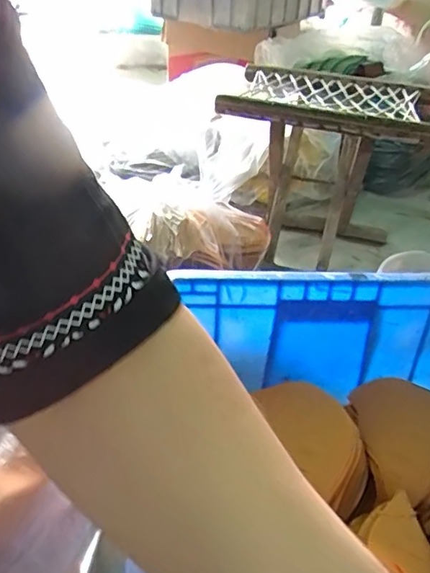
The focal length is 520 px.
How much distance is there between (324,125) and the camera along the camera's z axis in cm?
73.7

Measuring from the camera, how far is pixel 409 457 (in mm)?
506

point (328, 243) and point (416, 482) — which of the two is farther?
point (328, 243)

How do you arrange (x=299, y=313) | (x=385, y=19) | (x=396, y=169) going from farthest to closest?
(x=385, y=19) → (x=396, y=169) → (x=299, y=313)

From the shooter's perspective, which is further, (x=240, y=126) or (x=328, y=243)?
(x=240, y=126)

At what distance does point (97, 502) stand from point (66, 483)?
0.017 meters

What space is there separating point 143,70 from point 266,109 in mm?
1771

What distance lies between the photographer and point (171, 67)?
5.646 ft

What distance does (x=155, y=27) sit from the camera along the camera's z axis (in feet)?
6.991

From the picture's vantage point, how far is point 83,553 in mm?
451

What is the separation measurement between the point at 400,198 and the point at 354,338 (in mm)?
719

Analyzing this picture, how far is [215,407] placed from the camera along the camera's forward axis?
0.236 meters

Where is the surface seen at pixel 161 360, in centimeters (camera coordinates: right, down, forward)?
(-2.3, 3.2, 23.1)

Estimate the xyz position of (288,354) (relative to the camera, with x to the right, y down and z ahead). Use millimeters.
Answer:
(82, 76, 590)

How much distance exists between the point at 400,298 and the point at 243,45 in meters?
1.075

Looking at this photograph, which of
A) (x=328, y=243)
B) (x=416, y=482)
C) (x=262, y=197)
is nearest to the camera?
(x=416, y=482)

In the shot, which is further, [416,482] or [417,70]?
[417,70]

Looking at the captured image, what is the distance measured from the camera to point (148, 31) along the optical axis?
2.204 meters

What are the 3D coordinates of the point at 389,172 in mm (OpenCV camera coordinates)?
(407, -266, 1216)

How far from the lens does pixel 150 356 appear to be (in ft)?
0.754

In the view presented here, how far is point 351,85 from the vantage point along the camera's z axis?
86.7 cm

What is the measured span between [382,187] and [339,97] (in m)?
0.441

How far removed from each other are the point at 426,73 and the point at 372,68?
0.127 m
